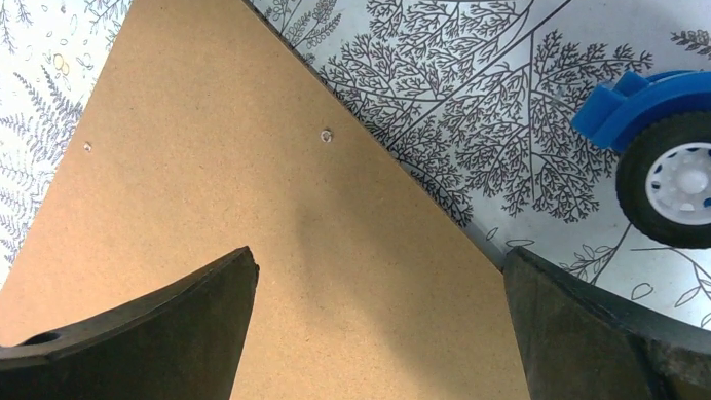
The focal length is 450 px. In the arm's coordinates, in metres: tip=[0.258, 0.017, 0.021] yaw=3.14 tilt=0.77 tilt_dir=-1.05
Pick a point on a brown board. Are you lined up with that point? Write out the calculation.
Brown board: at (201, 173)
Going straight down, the gripper lands at: (400, 243)
Gap right in the picture ≈ -0.096 m
Gap up in the picture ≈ 0.020 m
Picture right, in the arm's axes = (cos(yaw), sin(yaw)) = (cos(3.14), sin(3.14)) = (-1.000, 0.002)
Picture up, in the arm's axes = (-sin(yaw), cos(yaw)) = (-0.002, -1.000)
Move = gap right × picture right + gap up × picture up = -0.096 × (-1.000, 0.002) + 0.020 × (-0.002, -1.000) = (0.096, -0.020) m
Goal = tip + move = (0.258, 0.017) + (0.096, -0.020) = (0.354, -0.003) m
Distance to move = √(0.096² + (-0.020)²) = 0.098 m
Lined up (within 0.02 m)? 0.098 ≥ 0.02, so no
